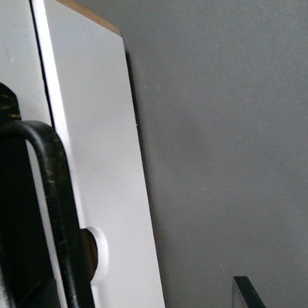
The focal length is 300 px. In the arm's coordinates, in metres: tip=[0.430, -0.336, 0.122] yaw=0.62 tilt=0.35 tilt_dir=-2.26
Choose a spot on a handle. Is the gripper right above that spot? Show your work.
Handle: pixel (58, 227)
Going straight down, the gripper lands at: (200, 225)
Offset right in the picture ≈ -0.027 m
Offset up in the picture ≈ 0.048 m
Picture right, in the arm's axes = (cos(yaw), sin(yaw)) = (cos(0.62), sin(0.62)) = (0.814, 0.581)
Picture up, in the arm's axes = (-sin(yaw), cos(yaw)) = (-0.581, 0.814)
Move = offset right × picture right + offset up × picture up = -0.027 × (0.814, 0.581) + 0.048 × (-0.581, 0.814) = (-0.050, 0.023) m
Target = tip + move = (0.430, -0.336) + (-0.050, 0.023) = (0.380, -0.313) m
Length of the move = √((-0.050)² + 0.023²) = 0.055 m
Lined up (within 0.02 m)? 0.055 ≥ 0.02, so no
